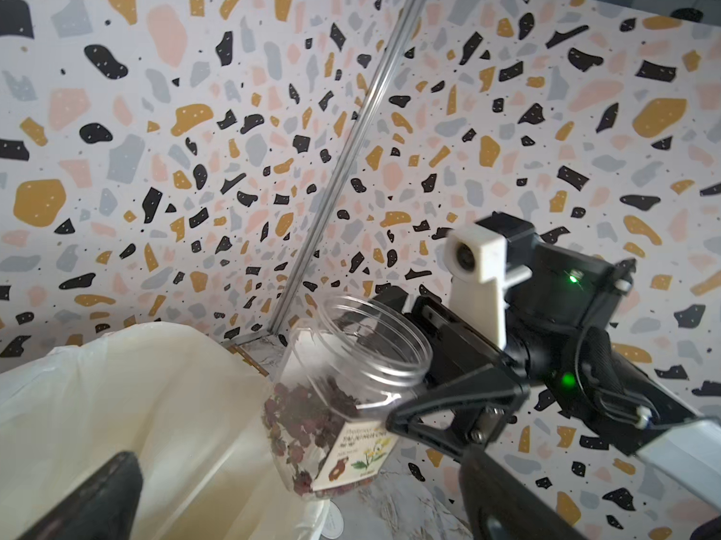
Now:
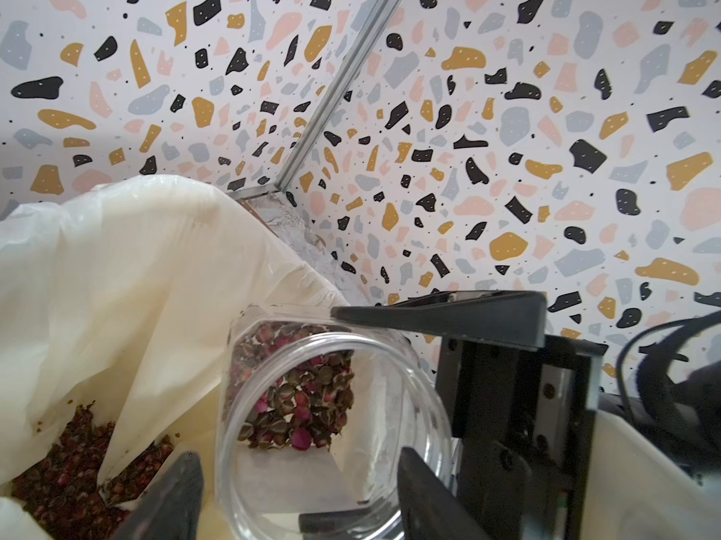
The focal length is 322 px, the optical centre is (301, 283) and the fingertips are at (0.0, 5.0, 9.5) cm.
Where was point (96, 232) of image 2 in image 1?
[100, 364]
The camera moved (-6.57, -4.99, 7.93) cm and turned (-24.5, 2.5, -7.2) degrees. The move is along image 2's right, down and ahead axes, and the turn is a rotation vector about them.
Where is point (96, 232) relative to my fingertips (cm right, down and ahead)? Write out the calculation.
In image 1: (100, 364)
Lens distortion: small, but non-square pixels can throw off triangulation
Estimated depth ≈ 20.7 cm
Right of the camera ≈ -13.2 cm
Down from the camera ≈ -3.1 cm
Offset = (right, down, depth) − fingertips = (-13.2, -3.1, 20.7) − (0.0, 5.0, 9.5) = (-13.2, -8.1, 11.2) cm
Between the fingers? no
